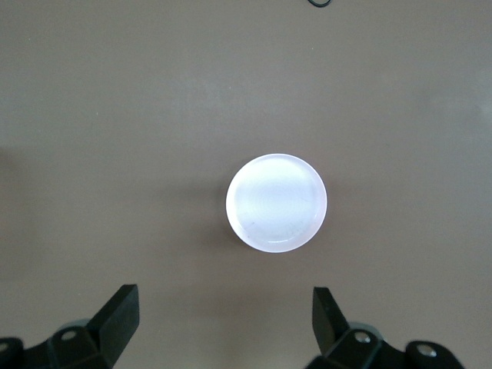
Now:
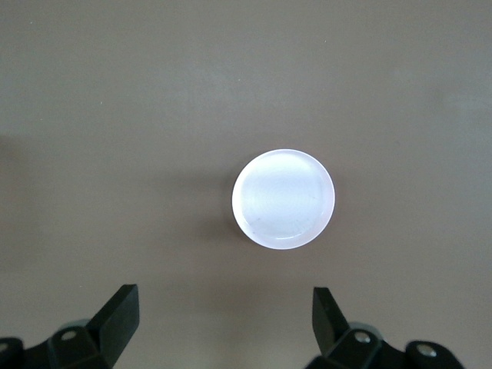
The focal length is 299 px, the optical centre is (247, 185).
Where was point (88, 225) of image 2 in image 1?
[86, 233]
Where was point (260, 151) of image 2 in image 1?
[252, 156]
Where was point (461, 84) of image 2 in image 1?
[447, 85]
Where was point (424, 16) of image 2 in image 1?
[407, 21]
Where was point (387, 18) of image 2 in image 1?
[372, 25]
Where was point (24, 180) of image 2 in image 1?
[24, 190]
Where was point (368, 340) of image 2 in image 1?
on the gripper
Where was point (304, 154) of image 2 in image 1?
[296, 158]
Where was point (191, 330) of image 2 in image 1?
[190, 335]
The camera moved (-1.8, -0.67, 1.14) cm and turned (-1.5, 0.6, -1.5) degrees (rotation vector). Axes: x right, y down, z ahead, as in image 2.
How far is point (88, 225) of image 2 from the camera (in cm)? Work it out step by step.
Match in image 1: (86, 233)
Lens distortion: small
With the camera's turn undone = (86, 233) rotated by (1.5, -0.6, 1.5) degrees = (81, 221)
Disparity in x = 81 − 88 = -7 px, too small to triangulate
Estimated depth ≈ 54.9 cm
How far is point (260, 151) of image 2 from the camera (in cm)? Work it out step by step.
Match in image 1: (252, 156)
Lens distortion: small
With the camera's turn undone = (252, 156) rotated by (1.5, -0.6, 1.5) degrees = (250, 148)
Disparity in x = 250 − 260 = -10 px
Pixels from centre = 250 − 247 = 3 px
Depth = (focal length × move right − pixels from centre × move ahead) ÷ disparity = (299 × (-1.8) − 3 × 1.14) ÷ (-10) = (-538.2 − 3.42) ÷ (-10) = -541.62 ÷ (-10) = 54.2 cm
